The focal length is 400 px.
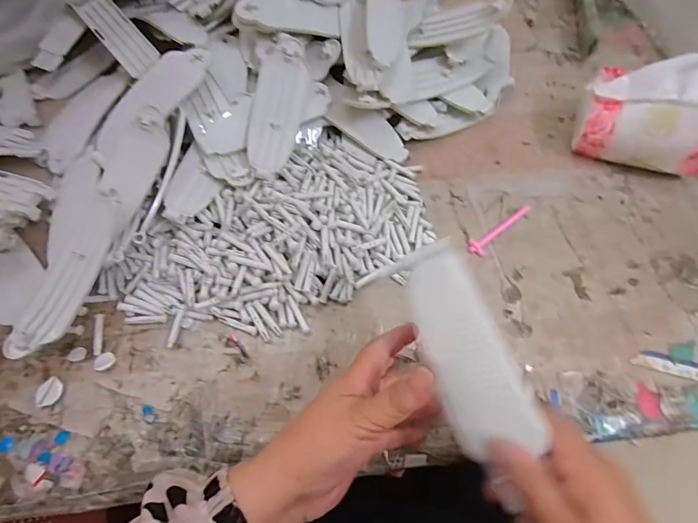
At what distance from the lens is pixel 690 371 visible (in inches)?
14.06

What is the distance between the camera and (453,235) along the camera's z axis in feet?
1.392

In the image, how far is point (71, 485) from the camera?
326 millimetres

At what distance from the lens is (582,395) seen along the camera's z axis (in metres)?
0.348

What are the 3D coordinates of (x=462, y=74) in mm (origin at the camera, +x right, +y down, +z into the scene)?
(141, -234, 502)

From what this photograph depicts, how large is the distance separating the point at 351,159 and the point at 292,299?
0.172m

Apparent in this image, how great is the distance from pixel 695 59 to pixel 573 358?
33.7 centimetres

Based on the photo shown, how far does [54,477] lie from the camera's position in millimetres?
328

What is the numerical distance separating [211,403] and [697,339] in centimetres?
44.6

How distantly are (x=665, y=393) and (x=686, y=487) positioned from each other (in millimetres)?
1128

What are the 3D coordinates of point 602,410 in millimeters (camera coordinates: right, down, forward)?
(216, 127, 342)

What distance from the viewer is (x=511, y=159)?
0.474m

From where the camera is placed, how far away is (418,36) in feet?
1.635

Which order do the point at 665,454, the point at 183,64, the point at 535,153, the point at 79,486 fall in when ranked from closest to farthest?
the point at 79,486 → the point at 183,64 → the point at 535,153 → the point at 665,454

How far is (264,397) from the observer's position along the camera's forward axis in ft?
1.155

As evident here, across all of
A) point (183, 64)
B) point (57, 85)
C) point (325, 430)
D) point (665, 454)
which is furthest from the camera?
point (665, 454)

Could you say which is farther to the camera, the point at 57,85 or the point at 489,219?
the point at 57,85

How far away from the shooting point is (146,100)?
41.4 centimetres

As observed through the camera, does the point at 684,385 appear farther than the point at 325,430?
Yes

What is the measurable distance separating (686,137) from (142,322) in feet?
1.891

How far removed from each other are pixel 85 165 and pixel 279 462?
386 millimetres

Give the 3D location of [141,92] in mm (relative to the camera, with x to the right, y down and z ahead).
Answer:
(-216, -175, 421)

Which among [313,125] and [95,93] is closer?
[313,125]
